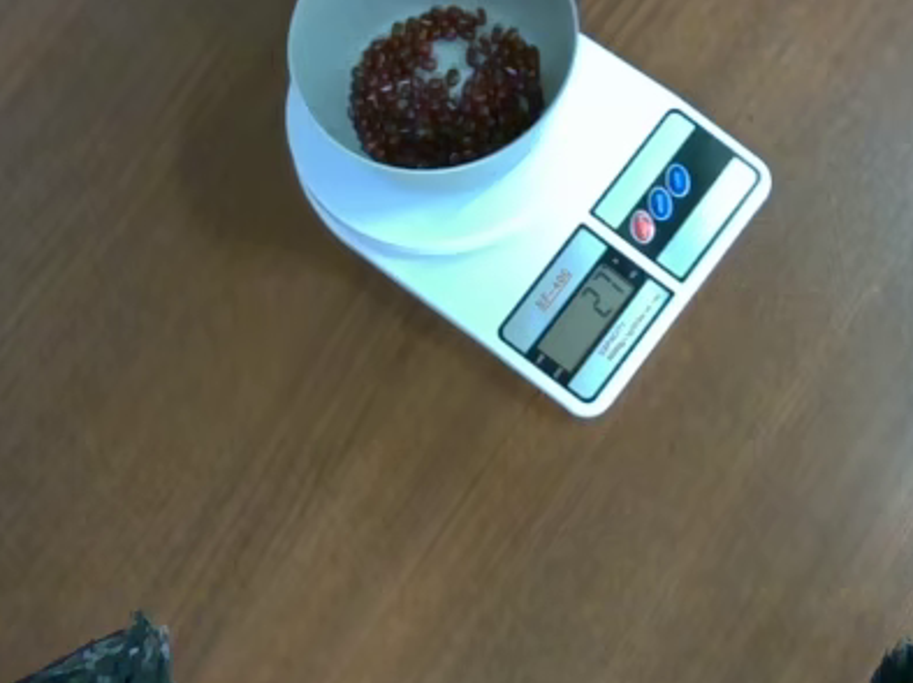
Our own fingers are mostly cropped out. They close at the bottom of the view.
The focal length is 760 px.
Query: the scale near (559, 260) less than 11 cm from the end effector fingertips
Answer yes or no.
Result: no
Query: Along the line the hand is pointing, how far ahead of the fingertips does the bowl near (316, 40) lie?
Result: Around 29.2 cm forward.
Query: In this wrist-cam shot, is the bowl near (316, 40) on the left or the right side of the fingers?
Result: Hmm, left.
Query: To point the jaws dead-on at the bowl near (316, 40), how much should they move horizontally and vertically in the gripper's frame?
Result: Go 9.4 cm left and 7.5 cm up.
